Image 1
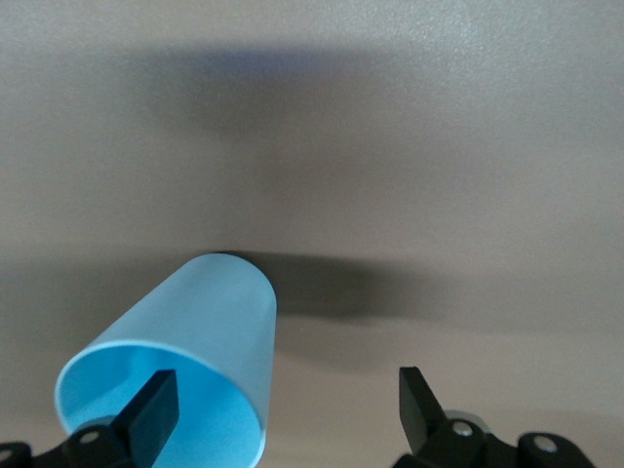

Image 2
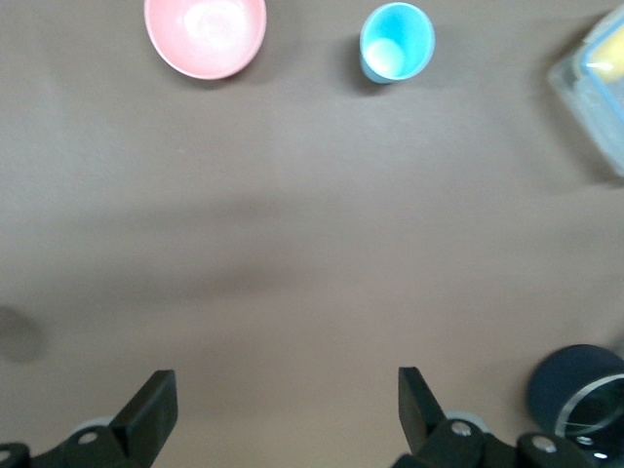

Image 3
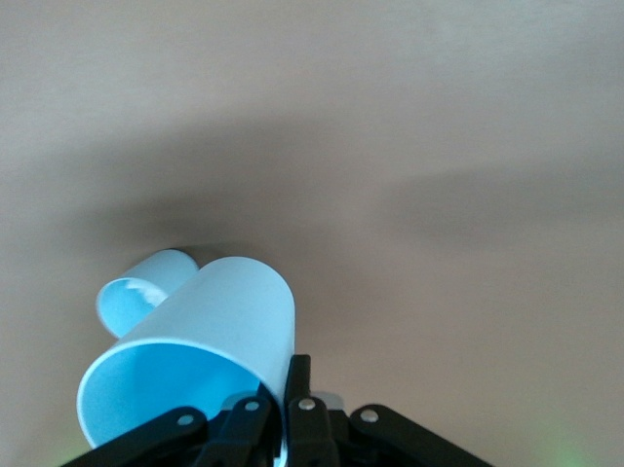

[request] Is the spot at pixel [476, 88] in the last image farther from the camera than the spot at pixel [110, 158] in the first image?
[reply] yes
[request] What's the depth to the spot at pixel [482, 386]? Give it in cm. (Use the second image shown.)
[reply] around 57.2 cm
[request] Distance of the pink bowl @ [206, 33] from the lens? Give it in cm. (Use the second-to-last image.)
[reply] around 46.2 cm
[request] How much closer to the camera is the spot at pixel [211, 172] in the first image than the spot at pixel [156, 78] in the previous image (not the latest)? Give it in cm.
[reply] 30.2 cm
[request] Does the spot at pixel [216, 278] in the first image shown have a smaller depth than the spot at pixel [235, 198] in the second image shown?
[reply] yes
